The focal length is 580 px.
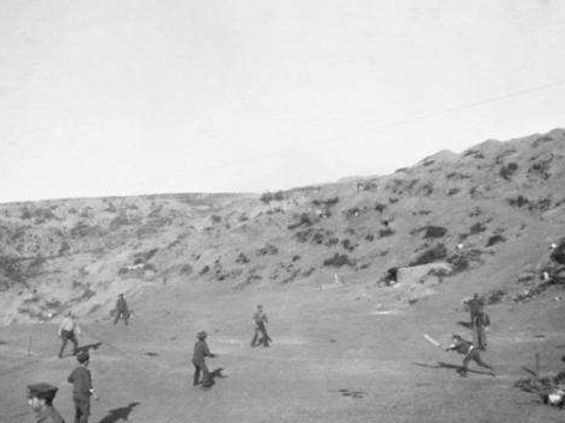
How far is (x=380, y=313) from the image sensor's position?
29.0 m

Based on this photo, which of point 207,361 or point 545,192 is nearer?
point 207,361

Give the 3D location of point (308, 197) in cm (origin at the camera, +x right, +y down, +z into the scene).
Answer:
(308, -164, 6964)

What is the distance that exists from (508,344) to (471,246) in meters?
19.8

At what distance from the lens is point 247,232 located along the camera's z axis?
6205cm

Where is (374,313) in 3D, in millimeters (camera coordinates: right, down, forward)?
(4607, 5162, 29214)

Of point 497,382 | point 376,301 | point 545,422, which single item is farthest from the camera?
point 376,301

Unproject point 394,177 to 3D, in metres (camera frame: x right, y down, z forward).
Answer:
(12.89, -3.92, 67.07)

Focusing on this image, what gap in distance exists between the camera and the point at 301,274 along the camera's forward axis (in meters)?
45.4

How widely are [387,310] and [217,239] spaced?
35278mm

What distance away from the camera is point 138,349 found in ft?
79.8

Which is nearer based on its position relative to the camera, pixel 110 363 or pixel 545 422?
pixel 545 422

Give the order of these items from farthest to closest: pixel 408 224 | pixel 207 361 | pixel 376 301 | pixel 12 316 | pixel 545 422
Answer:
pixel 12 316 > pixel 408 224 > pixel 376 301 > pixel 207 361 > pixel 545 422

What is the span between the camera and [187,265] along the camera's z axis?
186 feet

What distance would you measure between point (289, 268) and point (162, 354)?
83.1 ft

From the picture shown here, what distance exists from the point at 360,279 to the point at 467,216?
1157 centimetres

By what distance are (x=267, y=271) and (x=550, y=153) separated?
29.1m

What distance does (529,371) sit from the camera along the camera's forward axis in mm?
16067

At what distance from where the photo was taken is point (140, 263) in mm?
64701

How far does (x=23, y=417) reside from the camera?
46.0ft

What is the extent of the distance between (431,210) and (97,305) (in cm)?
3168

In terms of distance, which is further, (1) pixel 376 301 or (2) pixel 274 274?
(2) pixel 274 274

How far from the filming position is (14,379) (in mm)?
18244
